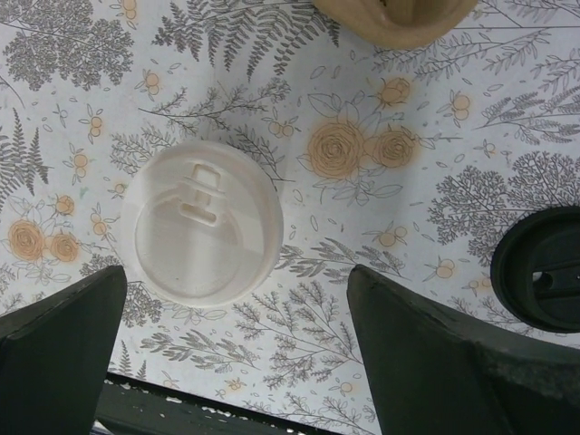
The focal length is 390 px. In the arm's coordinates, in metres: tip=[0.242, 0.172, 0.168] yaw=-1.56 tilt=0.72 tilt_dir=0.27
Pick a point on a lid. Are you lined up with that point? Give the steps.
Lid: pixel (202, 217)
Going straight down, the gripper lands at: (256, 242)
Offset right in the image ≈ -0.028 m
Offset up in the image ≈ 0.011 m
Image right, in the arm's axes = (cos(yaw), sin(yaw)) = (cos(-1.56), sin(-1.56)) = (0.011, -1.000)
Image up, in the arm's axes = (-sin(yaw), cos(yaw)) = (1.000, 0.011)
Move = offset right * image right + offset up * image up = -0.028 * (0.011, -1.000) + 0.011 * (1.000, 0.011) = (0.011, 0.028) m
Target = tip + move = (0.242, 0.172) + (0.011, 0.028) = (0.253, 0.200) m
Length of the move = sqrt(0.011^2 + 0.028^2) = 0.030 m
Lined up (within 0.02 m)? 0.030 >= 0.02, so no
